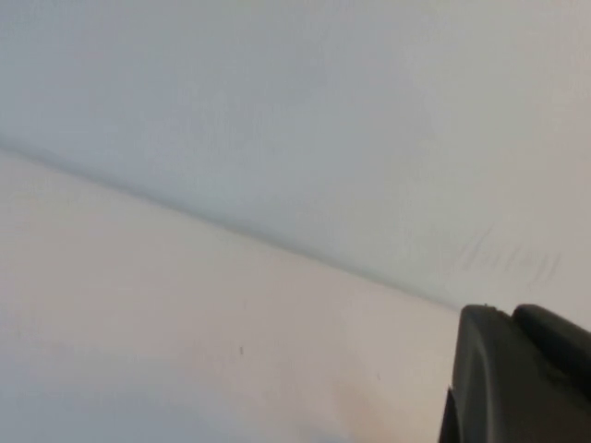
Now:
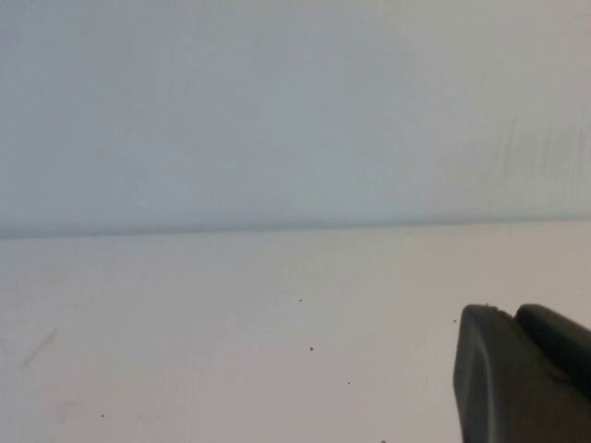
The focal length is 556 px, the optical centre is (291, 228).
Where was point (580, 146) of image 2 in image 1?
[544, 267]
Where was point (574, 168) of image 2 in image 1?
[532, 284]
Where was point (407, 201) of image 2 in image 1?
[375, 258]
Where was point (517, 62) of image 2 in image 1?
[518, 171]
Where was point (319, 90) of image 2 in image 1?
[336, 126]
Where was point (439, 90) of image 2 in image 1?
[441, 169]
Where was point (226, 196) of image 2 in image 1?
[211, 188]
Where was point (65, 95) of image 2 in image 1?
[96, 33]
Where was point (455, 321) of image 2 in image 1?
[387, 384]
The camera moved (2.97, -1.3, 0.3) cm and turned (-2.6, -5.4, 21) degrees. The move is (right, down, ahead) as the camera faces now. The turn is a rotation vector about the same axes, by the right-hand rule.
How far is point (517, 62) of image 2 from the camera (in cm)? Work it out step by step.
Match in image 1: (518, 171)
Lens distortion: small
Without the rotation = (518, 171) rotated by (2.6, 5.4, -21) degrees = (540, 51)
Shift in x = 540 − 517 = 23 px
Pixels from centre = 540 − 291 = 249 px
Depth = (focal length × move right − pixels from centre × move ahead) / shift = (556 × 2.97 − 249 × 0.3) / 23 = (1651.32 − 74.7) / 23 = 1576.62 / 23 = 68.5 cm
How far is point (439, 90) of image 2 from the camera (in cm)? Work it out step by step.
Match in image 1: (441, 169)
Lens distortion: small
Without the rotation = (441, 169) rotated by (2.6, 5.4, -21) degrees = (462, 80)
Shift in x = 462 − 439 = 23 px
Pixels from centre = 462 − 291 = 171 px
Depth = (focal length × move right − pixels from centre × move ahead) / shift = (556 × 2.97 − 171 × 0.3) / 23 = (1651.32 − 51.3) / 23 = 1600.02 / 23 = 69.6 cm
